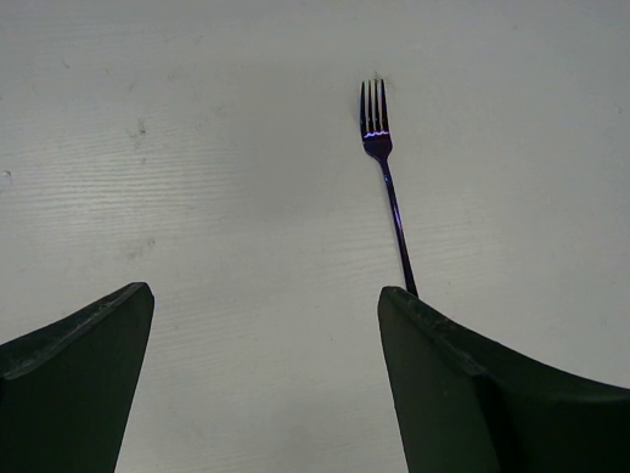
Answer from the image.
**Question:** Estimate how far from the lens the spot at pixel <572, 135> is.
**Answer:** approximately 42.6cm

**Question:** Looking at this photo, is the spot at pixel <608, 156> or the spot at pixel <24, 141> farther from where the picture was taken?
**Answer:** the spot at pixel <608, 156>

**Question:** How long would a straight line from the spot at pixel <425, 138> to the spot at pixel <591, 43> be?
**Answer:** approximately 19.3cm

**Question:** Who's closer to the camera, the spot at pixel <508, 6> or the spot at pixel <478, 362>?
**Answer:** the spot at pixel <478, 362>

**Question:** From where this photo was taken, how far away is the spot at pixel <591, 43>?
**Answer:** approximately 44.3cm

